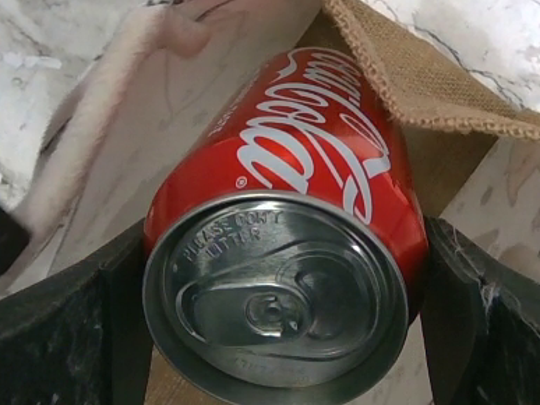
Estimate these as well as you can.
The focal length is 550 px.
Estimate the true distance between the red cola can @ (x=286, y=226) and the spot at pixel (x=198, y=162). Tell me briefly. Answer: Straight line: 2.2 cm.
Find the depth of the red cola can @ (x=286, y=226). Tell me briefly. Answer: Somewhere near 10.5 cm.
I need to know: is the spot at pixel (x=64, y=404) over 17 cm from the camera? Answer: no
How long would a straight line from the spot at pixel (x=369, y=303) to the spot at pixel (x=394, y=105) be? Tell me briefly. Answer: About 5.0 cm, straight-line.
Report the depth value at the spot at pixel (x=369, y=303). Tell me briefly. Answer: Roughly 10.9 cm.
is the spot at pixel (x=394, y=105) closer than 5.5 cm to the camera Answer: no
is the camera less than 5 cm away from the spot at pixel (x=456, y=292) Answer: no
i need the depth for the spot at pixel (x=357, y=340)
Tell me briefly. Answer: About 11.3 cm.
